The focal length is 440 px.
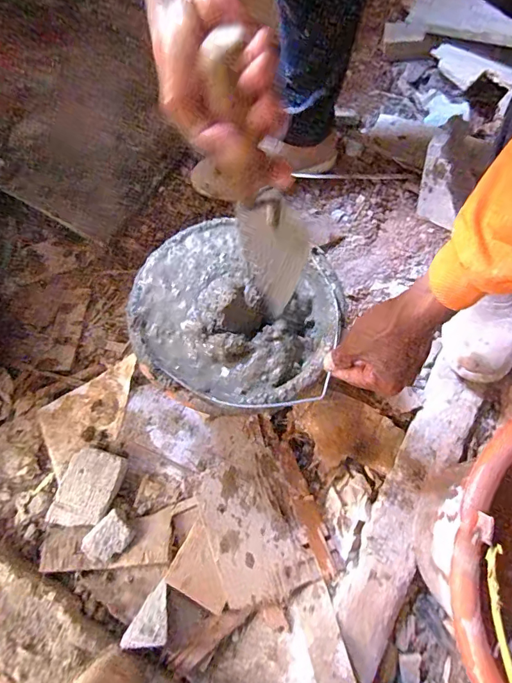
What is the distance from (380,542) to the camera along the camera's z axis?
54.0 centimetres

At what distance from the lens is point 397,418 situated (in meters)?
0.602

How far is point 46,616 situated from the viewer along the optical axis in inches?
20.58

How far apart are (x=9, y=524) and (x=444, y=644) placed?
58.5 centimetres

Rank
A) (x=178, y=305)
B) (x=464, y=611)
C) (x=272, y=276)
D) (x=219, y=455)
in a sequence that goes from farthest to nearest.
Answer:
(x=219, y=455) → (x=178, y=305) → (x=272, y=276) → (x=464, y=611)

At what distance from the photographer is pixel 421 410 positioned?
0.599 meters

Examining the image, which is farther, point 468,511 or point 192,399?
point 192,399

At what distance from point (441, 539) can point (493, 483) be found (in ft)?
0.373

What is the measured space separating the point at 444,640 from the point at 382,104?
2.872 ft

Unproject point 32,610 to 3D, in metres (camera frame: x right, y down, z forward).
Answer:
(-0.270, 0.324, 0.526)

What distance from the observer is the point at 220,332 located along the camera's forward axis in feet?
1.625

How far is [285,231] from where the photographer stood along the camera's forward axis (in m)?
0.418

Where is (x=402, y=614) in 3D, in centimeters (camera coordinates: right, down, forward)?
(17.9, 33.3, 53.2)

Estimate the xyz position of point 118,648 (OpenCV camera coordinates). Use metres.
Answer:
(-0.159, 0.354, 0.504)

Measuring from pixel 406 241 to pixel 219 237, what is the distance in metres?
0.343

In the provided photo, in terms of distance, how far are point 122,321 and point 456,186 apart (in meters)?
0.553

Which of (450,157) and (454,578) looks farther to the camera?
(450,157)

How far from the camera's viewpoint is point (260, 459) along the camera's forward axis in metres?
0.596

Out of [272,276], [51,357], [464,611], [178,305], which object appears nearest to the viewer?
[464,611]

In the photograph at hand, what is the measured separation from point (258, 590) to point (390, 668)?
0.575 feet

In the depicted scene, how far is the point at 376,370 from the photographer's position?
1.314ft

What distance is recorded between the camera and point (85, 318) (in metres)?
0.708
